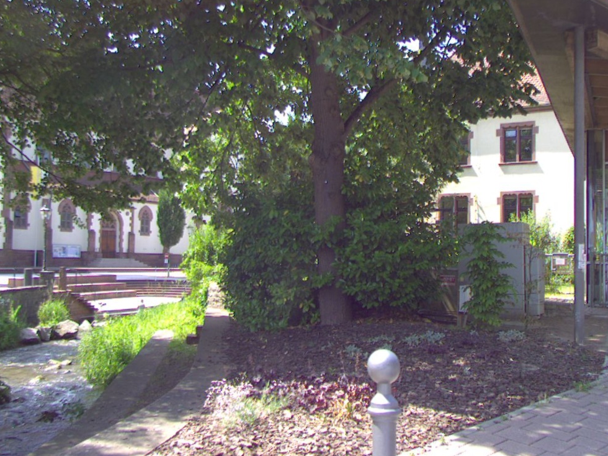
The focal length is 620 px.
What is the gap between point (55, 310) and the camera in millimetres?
23535

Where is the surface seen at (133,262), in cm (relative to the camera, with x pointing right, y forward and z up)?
(-1605, 5727, -311)

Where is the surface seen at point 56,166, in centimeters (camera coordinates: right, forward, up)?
(-573, 1410, 136)

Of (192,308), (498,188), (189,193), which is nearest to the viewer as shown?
(189,193)

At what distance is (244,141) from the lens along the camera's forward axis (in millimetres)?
15678

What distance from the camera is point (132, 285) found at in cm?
4091

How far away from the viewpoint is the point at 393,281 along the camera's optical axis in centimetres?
916

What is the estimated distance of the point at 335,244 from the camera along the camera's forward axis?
972cm

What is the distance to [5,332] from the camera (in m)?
20.0

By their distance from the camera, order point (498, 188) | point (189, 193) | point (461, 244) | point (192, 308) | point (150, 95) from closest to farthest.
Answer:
1. point (461, 244)
2. point (150, 95)
3. point (189, 193)
4. point (192, 308)
5. point (498, 188)

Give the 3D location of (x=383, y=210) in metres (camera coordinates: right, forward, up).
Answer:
(1.33, 10.53, 0.28)

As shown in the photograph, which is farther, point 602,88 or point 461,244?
point 602,88

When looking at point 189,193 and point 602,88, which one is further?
point 189,193

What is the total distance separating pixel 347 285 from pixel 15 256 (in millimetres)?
48756

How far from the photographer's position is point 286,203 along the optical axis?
1214cm

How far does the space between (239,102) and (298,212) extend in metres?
5.77

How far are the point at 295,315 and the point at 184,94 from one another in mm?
4948

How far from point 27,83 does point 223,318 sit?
20.0ft

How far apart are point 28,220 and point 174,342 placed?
4364 centimetres

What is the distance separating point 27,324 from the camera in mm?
24321

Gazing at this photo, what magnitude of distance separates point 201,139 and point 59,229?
4450cm

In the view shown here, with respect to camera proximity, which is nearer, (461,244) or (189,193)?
(461,244)

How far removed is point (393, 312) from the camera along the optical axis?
34.1 ft
